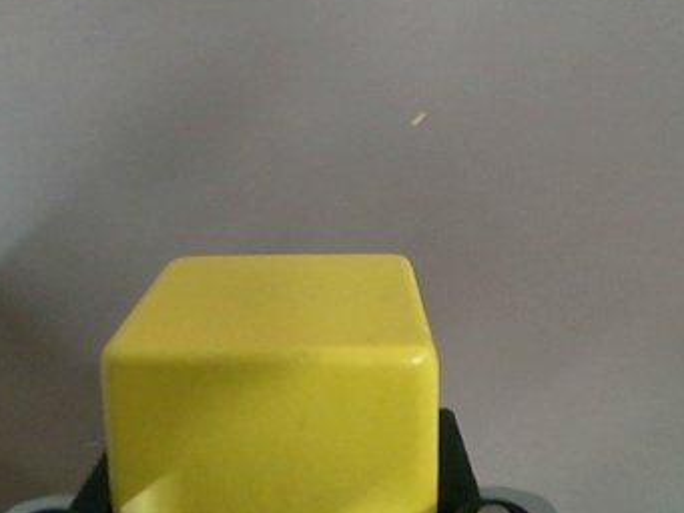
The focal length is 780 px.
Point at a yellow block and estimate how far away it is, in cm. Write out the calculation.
Pixel: (269, 381)
Opposite edges: (109, 450), (436, 447)
Size in pixels = sqrt((436 - 109)**2 + (450 - 447)**2) = 327 px
Real size ~ 4.9 cm
Distance from the camera = focal length * real size / size in pixels = 780 * 4.9 / 327 = 11.7 cm
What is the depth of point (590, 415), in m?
0.56
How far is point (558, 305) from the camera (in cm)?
52.2
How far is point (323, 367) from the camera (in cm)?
11.1
